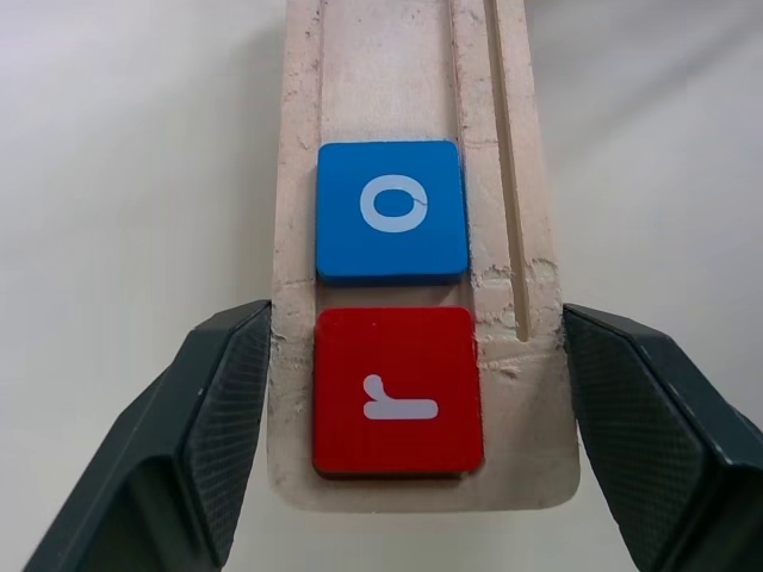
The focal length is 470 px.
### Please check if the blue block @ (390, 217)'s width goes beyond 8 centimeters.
no

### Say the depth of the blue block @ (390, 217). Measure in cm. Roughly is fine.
around 10 centimeters

